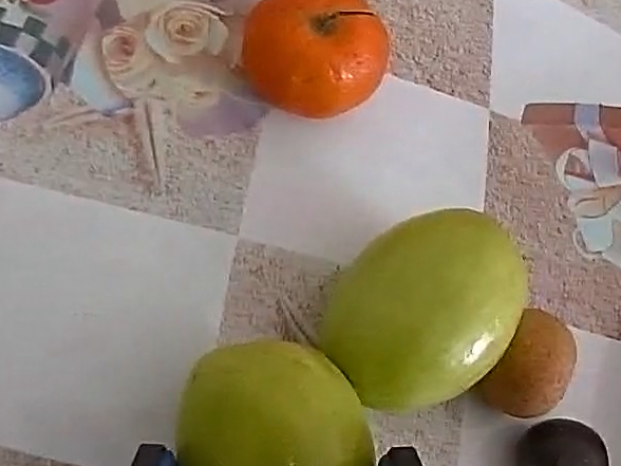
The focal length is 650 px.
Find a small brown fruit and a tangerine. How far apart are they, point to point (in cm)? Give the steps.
Small brown fruit: at (530, 378), depth ≈ 14.3 cm
Tangerine: at (313, 50), depth ≈ 14.4 cm
Gap in the image plane ≈ 9.2 cm
Depth gap = 14.4 − 14.3 = 0.1 cm
Straight-line distance = √(gap in the image plane² + depth gap²) = √(9.2² + 0.1²) = 9.2 cm
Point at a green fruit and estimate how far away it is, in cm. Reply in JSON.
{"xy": [271, 431], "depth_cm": 11.3}
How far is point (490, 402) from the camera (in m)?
0.153
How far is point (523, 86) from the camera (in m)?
0.188
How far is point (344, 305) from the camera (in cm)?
13.2
